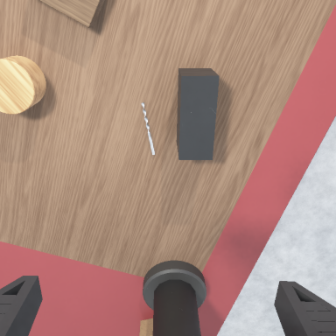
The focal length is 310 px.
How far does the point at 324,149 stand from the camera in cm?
136.3

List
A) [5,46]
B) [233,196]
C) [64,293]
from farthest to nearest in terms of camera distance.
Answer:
[64,293] → [233,196] → [5,46]

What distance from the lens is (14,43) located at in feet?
1.030

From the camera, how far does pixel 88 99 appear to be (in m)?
0.340

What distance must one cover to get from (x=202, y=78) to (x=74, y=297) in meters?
0.371

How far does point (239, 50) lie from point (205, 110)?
0.081 metres

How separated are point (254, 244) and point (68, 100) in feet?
0.987

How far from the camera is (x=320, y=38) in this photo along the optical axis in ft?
1.051

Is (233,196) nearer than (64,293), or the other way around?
(233,196)

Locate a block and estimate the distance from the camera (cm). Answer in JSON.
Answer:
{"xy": [196, 113], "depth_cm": 29.6}

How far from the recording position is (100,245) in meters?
0.425

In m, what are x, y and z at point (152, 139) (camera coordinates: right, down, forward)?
(-0.019, -0.033, 0.359)

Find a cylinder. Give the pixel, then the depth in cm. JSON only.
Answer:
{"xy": [12, 84], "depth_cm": 29.7}

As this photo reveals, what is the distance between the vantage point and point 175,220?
1.343 ft

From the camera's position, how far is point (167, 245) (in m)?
0.426

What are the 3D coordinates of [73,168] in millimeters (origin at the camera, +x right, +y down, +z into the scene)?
(-115, 0, 375)

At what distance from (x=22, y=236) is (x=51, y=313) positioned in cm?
14.8

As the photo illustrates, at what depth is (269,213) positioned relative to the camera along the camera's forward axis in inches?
16.04
